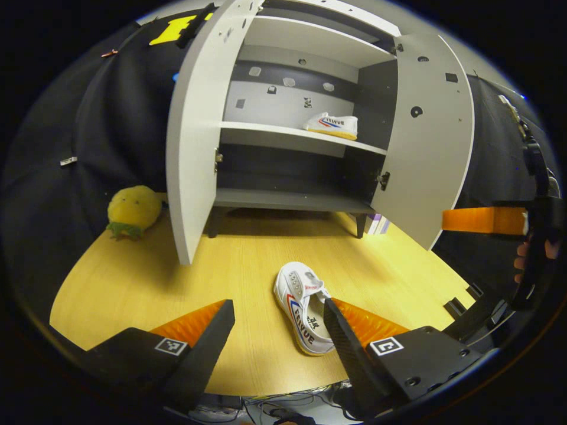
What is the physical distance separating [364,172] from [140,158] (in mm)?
888

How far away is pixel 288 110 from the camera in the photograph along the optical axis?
0.603 meters

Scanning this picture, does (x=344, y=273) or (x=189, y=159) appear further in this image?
(x=344, y=273)

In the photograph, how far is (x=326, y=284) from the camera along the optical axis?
0.378m

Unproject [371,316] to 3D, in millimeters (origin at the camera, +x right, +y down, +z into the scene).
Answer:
(62, 82, 102)

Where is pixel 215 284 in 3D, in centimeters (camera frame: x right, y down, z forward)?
(-13.6, 16.5, 33.8)

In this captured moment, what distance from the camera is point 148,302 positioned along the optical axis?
250 mm

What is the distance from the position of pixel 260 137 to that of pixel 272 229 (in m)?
0.372

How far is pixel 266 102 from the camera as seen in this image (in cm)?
57.6

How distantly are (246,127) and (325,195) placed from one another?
0.321 m

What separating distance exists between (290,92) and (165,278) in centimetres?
75.9

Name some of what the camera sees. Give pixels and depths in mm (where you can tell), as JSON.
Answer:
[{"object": "wooden floor", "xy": [232, 265], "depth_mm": 397}, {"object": "yellow plush toy", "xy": [133, 209], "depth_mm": 400}, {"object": "shoe cabinet", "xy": [309, 118]}]

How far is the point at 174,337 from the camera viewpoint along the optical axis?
0.239ft

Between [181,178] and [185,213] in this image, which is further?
[185,213]

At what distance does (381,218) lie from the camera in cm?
60.2

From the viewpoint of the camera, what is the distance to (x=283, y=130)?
377 millimetres

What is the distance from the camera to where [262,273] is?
392mm

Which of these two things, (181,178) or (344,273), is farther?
(344,273)
